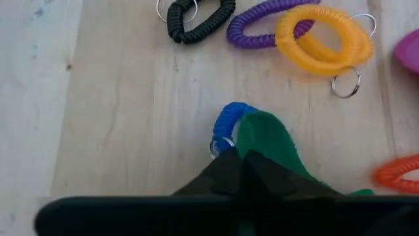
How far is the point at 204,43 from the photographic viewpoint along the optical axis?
13.3 cm

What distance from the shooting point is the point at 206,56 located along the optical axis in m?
0.131

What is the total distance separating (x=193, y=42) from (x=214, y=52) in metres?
0.015

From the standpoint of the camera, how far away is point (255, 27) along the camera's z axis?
0.136 m

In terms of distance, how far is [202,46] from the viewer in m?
0.133

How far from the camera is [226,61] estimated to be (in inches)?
5.15

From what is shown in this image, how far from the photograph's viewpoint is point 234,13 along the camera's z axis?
0.139 meters

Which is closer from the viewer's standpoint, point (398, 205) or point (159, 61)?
point (398, 205)

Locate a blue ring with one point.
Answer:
[229,121]

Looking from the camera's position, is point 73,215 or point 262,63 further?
point 262,63

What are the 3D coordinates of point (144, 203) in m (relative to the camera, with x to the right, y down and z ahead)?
(-0.010, 0.013, 0.033)

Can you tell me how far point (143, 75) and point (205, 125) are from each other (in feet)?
0.159

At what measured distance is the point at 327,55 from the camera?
12.2 centimetres

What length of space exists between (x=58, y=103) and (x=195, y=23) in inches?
3.72

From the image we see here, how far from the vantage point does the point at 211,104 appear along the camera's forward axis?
125 mm

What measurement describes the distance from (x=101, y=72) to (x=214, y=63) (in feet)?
0.222

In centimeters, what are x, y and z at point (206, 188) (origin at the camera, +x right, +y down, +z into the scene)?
(-0.1, 1.9, 6.1)

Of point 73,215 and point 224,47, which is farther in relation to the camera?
point 224,47
